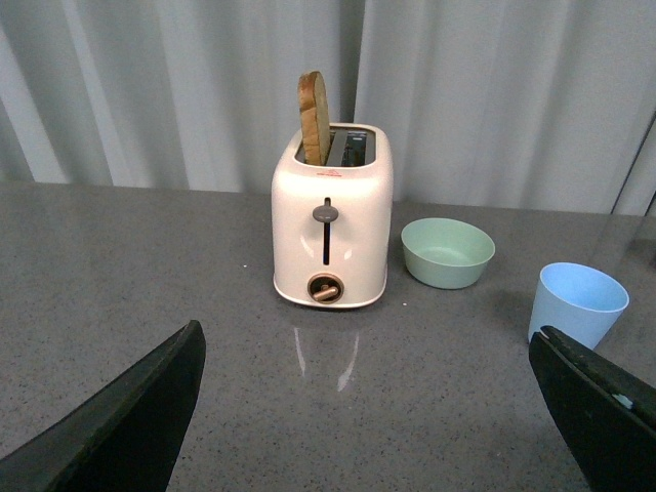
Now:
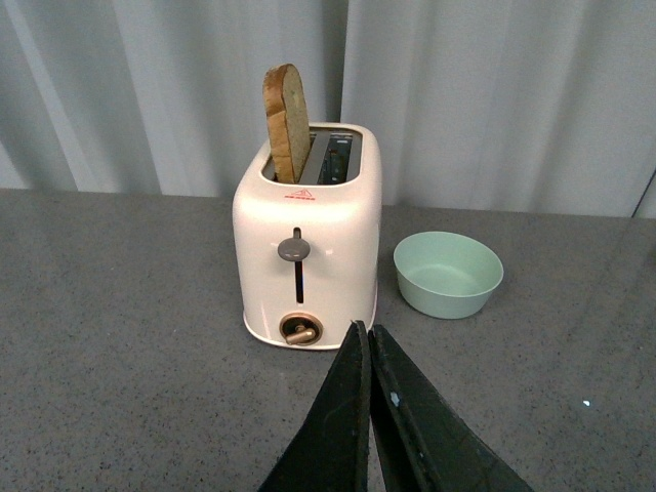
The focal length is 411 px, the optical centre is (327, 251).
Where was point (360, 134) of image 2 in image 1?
[373, 132]
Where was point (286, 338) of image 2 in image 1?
[313, 296]
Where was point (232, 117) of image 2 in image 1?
[256, 120]
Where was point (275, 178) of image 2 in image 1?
[305, 163]
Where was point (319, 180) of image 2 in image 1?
[342, 165]
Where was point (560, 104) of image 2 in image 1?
[544, 111]
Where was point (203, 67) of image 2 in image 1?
[234, 75]
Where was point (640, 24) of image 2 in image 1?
[609, 44]
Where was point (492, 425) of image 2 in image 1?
[485, 367]
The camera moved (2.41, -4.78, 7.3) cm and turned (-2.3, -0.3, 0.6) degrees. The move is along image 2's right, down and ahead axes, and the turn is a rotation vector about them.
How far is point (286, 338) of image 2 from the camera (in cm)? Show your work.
Match in image 1: (313, 296)
Lens distortion: small
With the camera's turn undone = (313, 296) rotated by (2.3, 0.3, -0.6) degrees = (316, 279)
Shift in y = 279 - 338 = -59 px
Pixels from centre = 279 - 251 = 28 px
Depth = (focal length * move down - pixels from centre * move ahead) / shift = (411 * (-4.78) - 28 * 7.3) / (-59) = (-1964.58 - 204.4) / (-59) = -2168.98 / (-59) = 36.8 cm
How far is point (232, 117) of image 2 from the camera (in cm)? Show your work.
Match in image 1: (256, 120)
Lens distortion: small
With the camera's turn undone = (256, 120) rotated by (2.3, 0.3, -0.6) degrees = (256, 102)
Shift in x = 256 - 232 = 24 px
Pixels from centre = 256 - 327 = -71 px
Depth = (focal length * move right - pixels from centre * move ahead) / shift = (411 * 2.41 - (-71) * 7.3) / 24 = (990.51 - (-518.3)) / 24 = 1508.81 / 24 = 62.9 cm
